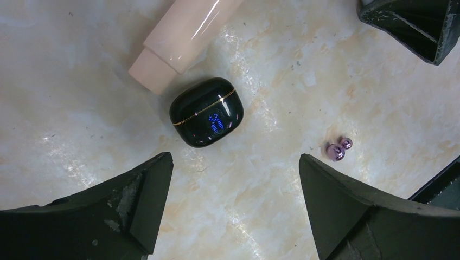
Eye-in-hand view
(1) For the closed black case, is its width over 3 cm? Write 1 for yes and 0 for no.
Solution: 1
